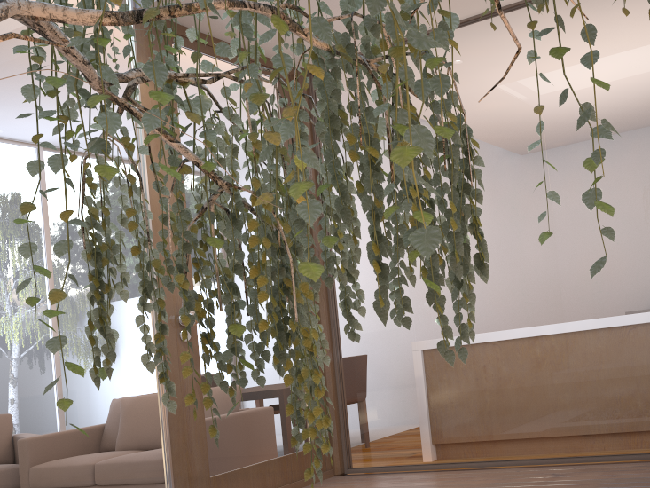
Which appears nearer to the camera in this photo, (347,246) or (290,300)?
(290,300)

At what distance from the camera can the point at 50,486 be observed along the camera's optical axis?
3.33 meters

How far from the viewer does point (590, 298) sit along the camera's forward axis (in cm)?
360

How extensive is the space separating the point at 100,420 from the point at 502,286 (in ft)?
6.36

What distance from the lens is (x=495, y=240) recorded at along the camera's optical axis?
3976 mm

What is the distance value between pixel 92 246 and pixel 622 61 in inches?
112

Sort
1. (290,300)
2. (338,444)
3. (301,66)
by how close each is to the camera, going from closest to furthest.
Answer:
(290,300) < (338,444) < (301,66)

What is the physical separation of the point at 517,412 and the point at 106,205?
7.17 feet

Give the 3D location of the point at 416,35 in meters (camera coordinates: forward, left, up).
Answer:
(0.48, -0.05, 0.13)

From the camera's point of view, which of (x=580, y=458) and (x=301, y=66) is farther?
(x=301, y=66)

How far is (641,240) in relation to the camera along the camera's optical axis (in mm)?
3442

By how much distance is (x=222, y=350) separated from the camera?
4082mm

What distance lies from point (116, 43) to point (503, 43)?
1.84 metres

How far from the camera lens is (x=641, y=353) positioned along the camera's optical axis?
340 centimetres

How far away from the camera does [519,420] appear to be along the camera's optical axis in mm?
3820

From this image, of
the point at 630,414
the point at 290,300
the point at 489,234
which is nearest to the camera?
the point at 290,300

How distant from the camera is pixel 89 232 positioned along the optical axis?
63.4 inches

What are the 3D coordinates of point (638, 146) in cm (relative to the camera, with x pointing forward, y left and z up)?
(348, -149, 50)

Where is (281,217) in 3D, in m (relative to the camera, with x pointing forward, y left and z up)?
(1.61, 0.08, 0.05)

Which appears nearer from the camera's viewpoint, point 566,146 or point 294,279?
point 294,279

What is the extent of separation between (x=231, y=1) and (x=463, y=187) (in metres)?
0.42

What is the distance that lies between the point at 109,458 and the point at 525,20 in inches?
112

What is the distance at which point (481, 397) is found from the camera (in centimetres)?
398
